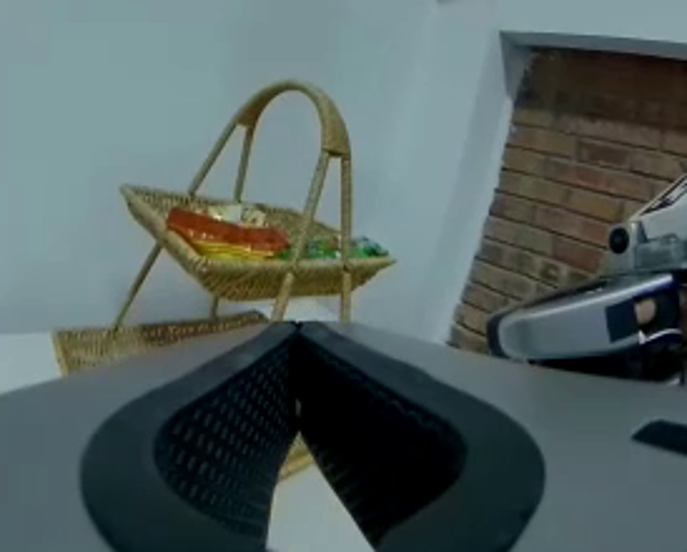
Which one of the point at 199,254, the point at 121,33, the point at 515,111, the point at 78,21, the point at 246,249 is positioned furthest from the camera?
the point at 515,111

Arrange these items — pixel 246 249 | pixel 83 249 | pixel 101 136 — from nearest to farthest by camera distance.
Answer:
pixel 246 249 → pixel 101 136 → pixel 83 249

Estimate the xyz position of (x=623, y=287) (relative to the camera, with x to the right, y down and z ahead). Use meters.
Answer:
(0.155, 0.016, 0.199)

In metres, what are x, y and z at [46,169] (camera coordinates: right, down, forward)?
(-0.334, -0.098, 0.340)

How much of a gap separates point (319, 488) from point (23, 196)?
431 mm

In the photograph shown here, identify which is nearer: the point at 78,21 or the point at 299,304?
the point at 78,21

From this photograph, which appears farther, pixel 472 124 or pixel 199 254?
pixel 472 124

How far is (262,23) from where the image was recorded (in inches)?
17.67

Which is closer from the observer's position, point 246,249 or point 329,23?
point 246,249

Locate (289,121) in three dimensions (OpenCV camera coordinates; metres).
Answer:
(-0.085, -0.244, 0.567)

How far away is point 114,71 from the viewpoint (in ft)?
1.117

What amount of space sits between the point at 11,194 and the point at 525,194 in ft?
3.242

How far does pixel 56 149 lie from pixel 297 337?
1.333 feet

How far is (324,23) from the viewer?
1.736 feet

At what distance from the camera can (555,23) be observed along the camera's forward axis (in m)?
0.623

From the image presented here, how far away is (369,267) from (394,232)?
56.8 cm

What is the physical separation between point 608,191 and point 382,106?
543 mm

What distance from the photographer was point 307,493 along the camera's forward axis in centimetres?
35.5

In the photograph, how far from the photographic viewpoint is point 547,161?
83.7 centimetres

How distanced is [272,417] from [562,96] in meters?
0.977

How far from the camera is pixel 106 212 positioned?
0.418 metres

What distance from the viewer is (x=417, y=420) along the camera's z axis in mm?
81

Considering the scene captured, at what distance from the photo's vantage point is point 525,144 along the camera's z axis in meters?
0.861
